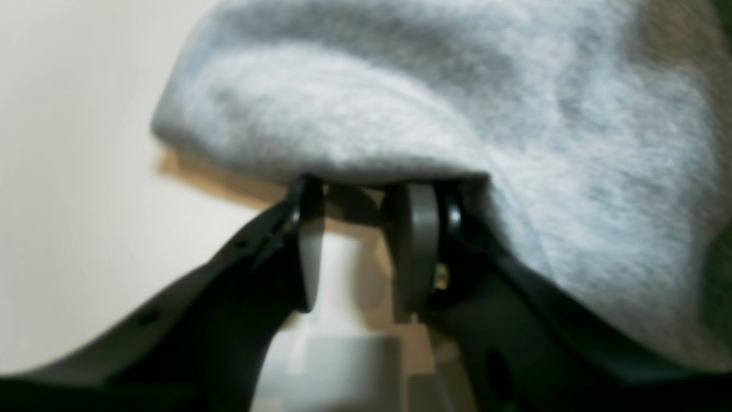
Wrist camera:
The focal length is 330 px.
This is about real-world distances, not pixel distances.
Point (608, 169) and point (296, 175) are 0.11 meters apart.
Of point (415, 254) and point (84, 171), the more remote from the camera is point (84, 171).
From the lens, point (160, 61) is about 0.13 meters away.
In camera coordinates, point (578, 152) has a depth of 0.12 meters.
In camera coordinates, point (608, 169) has a depth of 0.12 meters.
Measured from the camera, point (679, 337) is 0.10 meters away.
